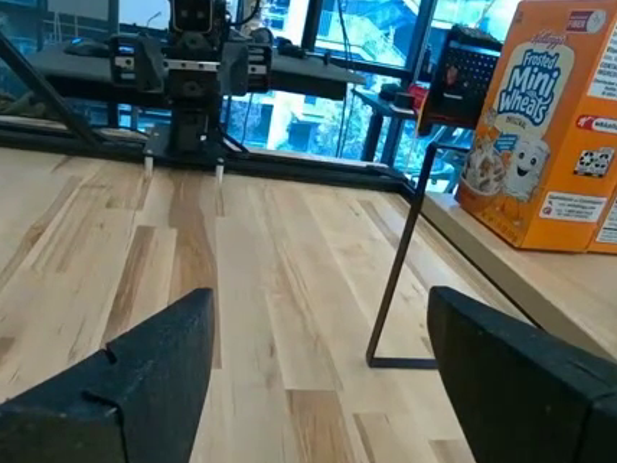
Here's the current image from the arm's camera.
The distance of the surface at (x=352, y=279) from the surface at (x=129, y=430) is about 45.1 centimeters.
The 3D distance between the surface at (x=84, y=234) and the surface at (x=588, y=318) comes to 44.8 centimeters.
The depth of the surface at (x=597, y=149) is 22.9 centimeters.
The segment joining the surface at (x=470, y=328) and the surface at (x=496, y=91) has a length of 22.8 centimeters.
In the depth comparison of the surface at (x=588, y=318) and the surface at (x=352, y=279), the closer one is the surface at (x=588, y=318).
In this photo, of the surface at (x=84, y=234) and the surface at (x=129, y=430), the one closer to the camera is the surface at (x=129, y=430).
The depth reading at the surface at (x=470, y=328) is 8.7 centimeters.
